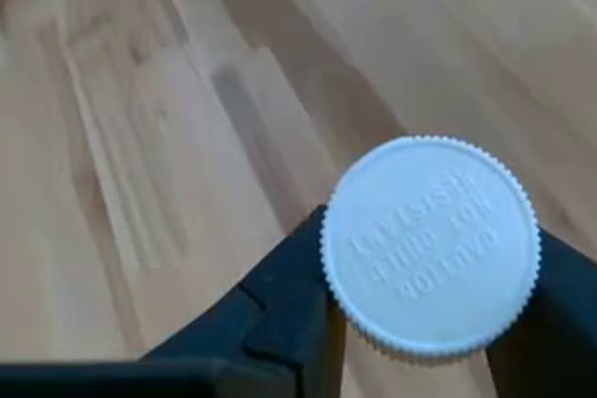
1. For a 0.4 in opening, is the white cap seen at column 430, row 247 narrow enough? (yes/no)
No
